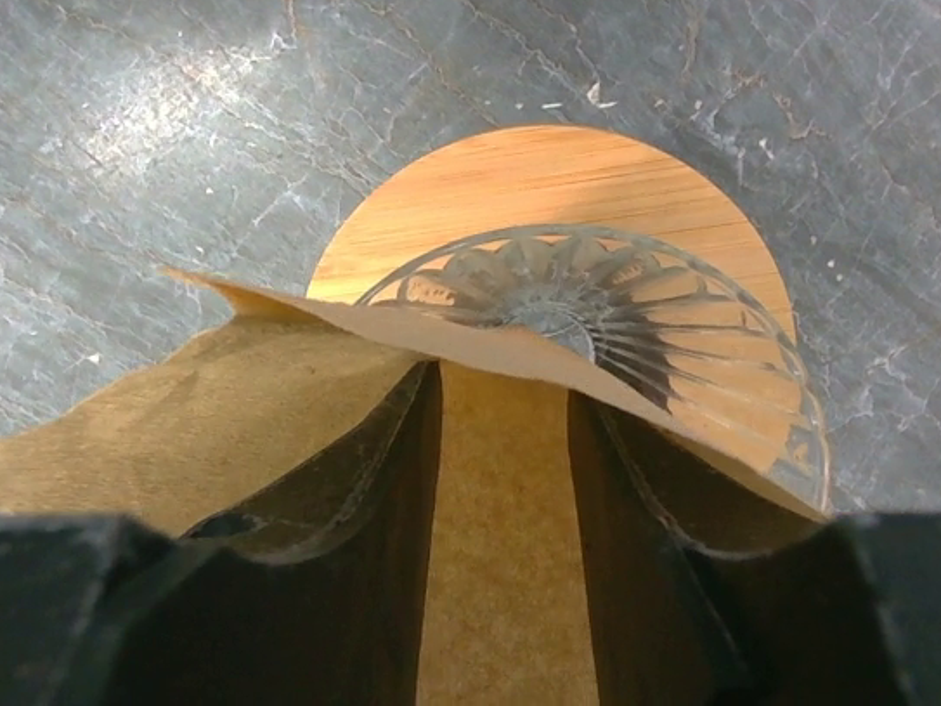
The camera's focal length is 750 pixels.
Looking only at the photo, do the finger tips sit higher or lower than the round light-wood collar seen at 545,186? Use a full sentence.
The finger tips are lower in the photo.

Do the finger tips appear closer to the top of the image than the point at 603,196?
No.

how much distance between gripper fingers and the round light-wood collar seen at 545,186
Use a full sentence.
From the fingertips, the distance to the round light-wood collar seen at 545,186 comes to 2 inches.

